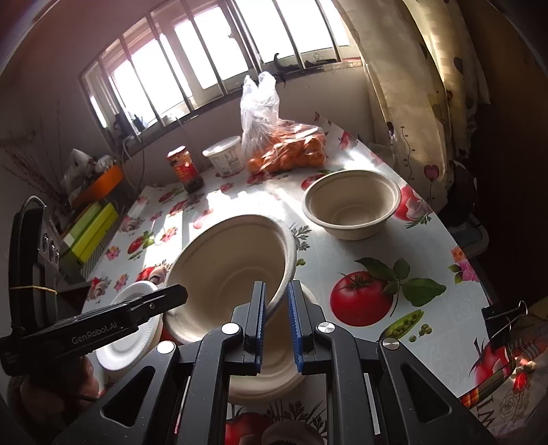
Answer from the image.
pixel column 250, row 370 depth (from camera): 0.064 metres
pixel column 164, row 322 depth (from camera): 0.145 metres
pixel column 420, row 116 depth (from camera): 0.341 metres
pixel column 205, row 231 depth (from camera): 0.200 metres
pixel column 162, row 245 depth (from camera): 0.431 metres
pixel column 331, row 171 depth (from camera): 0.417 metres
